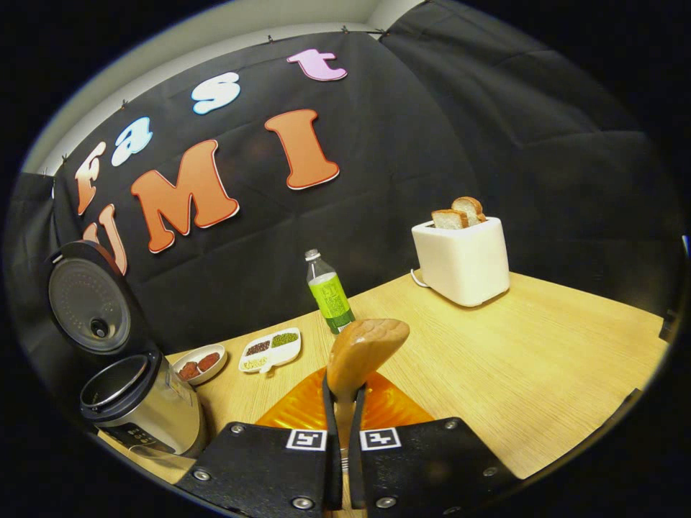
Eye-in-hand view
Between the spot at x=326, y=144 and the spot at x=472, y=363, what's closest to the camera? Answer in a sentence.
The spot at x=472, y=363 is nearer.
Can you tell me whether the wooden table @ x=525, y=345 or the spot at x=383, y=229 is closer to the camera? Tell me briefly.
Should be the wooden table @ x=525, y=345.
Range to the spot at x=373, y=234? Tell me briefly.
Roughly 66.0cm from the viewpoint.
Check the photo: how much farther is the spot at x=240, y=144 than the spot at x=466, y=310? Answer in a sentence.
It's 17.5cm deeper.
